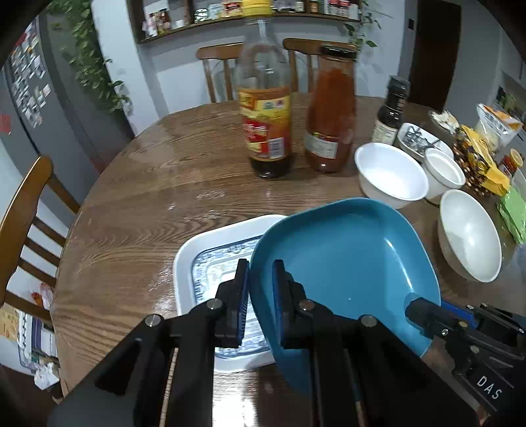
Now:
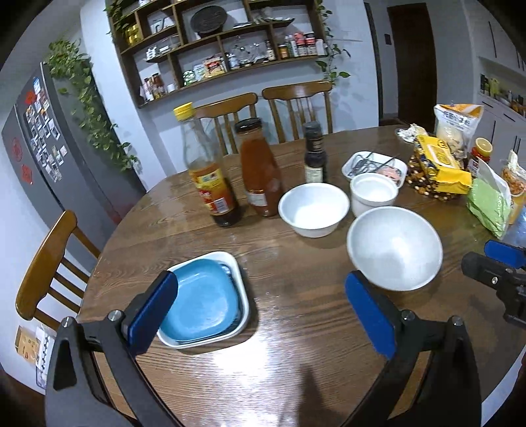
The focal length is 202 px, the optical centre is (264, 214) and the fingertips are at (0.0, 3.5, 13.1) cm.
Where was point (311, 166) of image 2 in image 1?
[387, 125]
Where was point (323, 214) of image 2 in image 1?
[401, 182]
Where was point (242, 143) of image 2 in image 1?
[327, 72]
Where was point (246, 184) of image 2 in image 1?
[313, 126]
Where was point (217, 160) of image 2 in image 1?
[286, 85]
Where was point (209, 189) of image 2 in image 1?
[268, 122]
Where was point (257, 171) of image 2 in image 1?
[334, 113]
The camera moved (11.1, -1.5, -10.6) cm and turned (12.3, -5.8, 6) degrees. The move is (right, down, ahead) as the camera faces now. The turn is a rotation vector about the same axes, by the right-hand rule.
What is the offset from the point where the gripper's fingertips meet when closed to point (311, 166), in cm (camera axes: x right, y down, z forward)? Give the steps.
Same point in image 1: (387, 125)
Lens distortion: too large to triangulate
Depth by eye ~ 35.4 cm
Right of the camera ~ 8.7 cm
Down from the camera ~ -8.8 cm
From the fingertips = (right, down, depth) - fingertips = (8.7, -8.8, 35.4) - (0.0, 3.5, 13.1) = (8.7, -12.3, 22.3) cm
If I closed now, would that point be between the fingertips? no
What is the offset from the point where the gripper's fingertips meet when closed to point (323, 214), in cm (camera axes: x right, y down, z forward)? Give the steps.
Same point in image 1: (401, 182)
Lens distortion: too large to triangulate
Depth by eye ~ 36.1 cm
Right of the camera ~ 10.9 cm
Down from the camera ~ -0.1 cm
From the fingertips = (right, down, depth) - fingertips = (10.9, -0.1, 36.1) - (0.0, 3.5, 13.1) = (10.9, -3.6, 23.0) cm
If I closed now, would that point be between the fingertips? no
